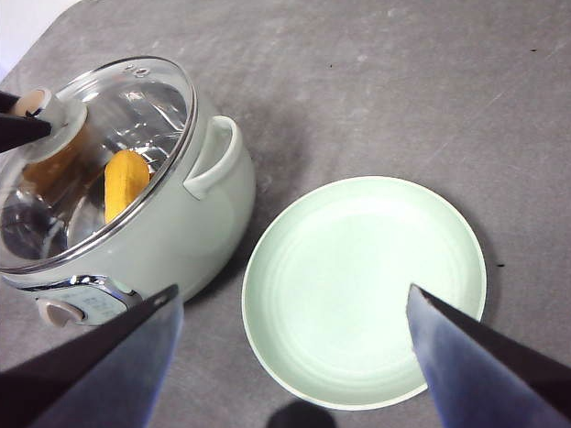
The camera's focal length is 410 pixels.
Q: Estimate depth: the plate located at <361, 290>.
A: 35.1 cm
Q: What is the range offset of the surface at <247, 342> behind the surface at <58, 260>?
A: 6.4 cm
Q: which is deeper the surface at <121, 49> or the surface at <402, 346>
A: the surface at <121, 49>
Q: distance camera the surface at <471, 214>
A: 35.4 cm
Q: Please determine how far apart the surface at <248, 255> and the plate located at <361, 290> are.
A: 12.7 cm
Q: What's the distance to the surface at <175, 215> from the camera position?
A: 32.9 cm
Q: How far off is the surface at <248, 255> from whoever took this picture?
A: 42.2 cm
